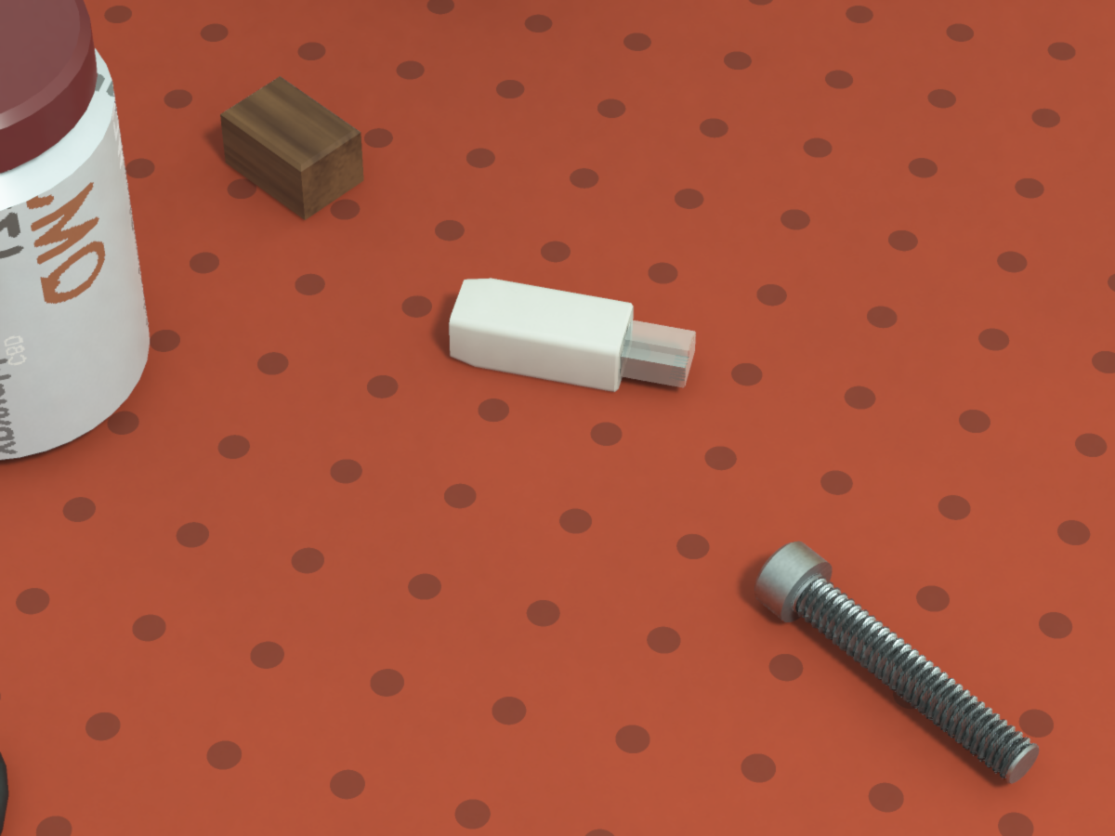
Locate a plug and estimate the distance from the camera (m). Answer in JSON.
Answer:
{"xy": [564, 336], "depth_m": 0.624}

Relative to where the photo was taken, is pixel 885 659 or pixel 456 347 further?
pixel 456 347

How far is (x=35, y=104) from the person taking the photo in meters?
0.55

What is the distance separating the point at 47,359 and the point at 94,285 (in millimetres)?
19

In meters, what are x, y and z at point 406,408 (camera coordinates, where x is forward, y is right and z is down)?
(0.629, -0.034, -0.002)

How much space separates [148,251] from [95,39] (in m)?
0.08

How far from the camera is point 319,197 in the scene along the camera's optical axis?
2.187 ft

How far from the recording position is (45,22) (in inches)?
22.24

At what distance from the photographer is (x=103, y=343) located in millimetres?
603

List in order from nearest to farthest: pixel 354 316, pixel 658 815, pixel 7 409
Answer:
pixel 658 815, pixel 7 409, pixel 354 316

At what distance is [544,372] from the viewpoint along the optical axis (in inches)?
24.87

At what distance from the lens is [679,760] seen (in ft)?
1.86

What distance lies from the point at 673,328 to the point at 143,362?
11.9 centimetres

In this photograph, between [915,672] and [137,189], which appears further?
[137,189]

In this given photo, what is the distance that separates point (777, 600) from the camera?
58.1cm

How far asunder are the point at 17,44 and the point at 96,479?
10.4 centimetres

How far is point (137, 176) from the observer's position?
0.68m

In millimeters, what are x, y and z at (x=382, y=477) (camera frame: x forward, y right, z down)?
(615, -39, 13)
